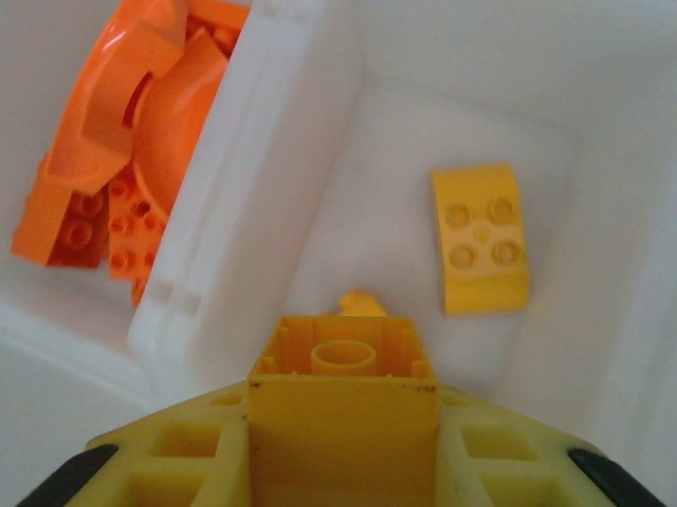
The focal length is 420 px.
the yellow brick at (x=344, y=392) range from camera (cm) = 6.7
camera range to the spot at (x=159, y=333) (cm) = 11.6
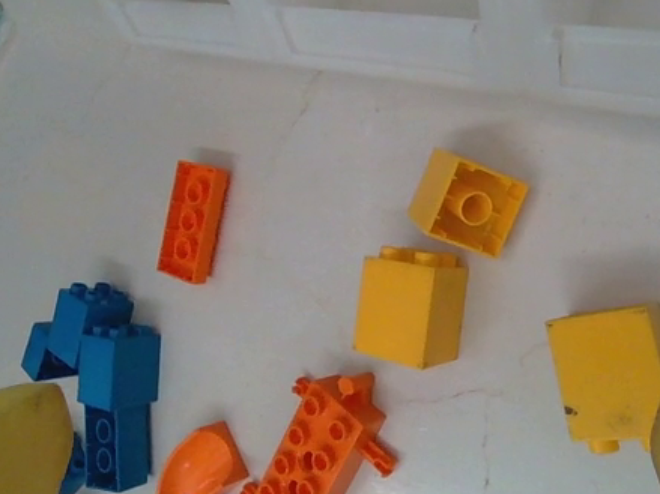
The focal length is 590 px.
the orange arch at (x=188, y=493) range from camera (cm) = 31.2
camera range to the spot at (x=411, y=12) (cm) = 25.9
